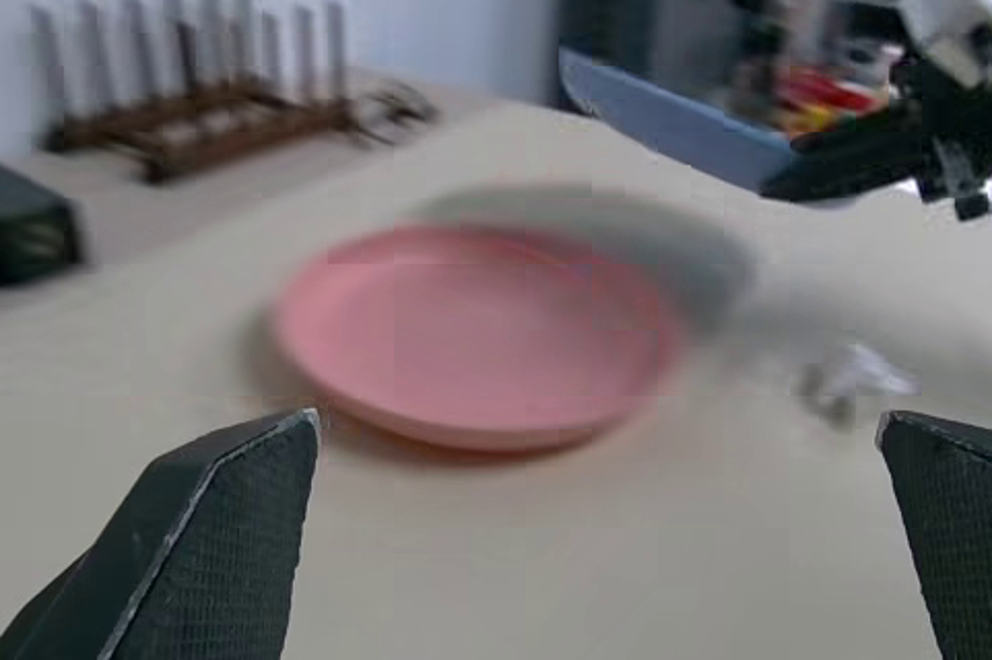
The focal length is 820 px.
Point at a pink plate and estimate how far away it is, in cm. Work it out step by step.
Position in the image: (506, 341)
Edge pixels: (274, 325), (675, 352)
Size in pixels = √((675 − 274)² + (352 − 325)²) = 402 px
True size ≈ 18.1 cm
Distance = focal length × true size ÷ size in pixels = 820 × 18.1 ÷ 402 = 36.9 cm
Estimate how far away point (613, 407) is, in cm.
34.1
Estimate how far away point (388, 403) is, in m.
0.319
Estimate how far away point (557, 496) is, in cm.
31.4
